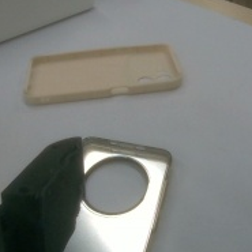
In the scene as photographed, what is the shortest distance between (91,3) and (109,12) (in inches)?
1.15

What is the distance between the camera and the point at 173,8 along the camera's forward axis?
45.9 centimetres

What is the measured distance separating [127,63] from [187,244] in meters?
0.225

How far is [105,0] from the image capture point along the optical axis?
489 millimetres

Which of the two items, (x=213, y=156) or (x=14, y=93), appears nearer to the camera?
(x=213, y=156)

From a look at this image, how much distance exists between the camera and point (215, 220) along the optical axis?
20.4 centimetres

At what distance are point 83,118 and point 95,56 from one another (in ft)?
0.350

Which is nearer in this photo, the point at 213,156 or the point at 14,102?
the point at 213,156

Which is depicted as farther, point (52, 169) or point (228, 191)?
point (228, 191)

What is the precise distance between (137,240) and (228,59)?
25.0 centimetres

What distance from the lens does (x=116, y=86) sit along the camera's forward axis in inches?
12.40

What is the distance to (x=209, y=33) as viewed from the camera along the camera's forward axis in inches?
15.72

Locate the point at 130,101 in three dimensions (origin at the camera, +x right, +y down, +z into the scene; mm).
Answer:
(5, -25, 304)

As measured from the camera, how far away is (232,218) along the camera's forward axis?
20.3cm

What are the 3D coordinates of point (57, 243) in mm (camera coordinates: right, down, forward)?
(-17, 30, 75)

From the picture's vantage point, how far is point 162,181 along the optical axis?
0.752ft

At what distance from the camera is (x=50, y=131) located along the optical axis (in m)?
0.280
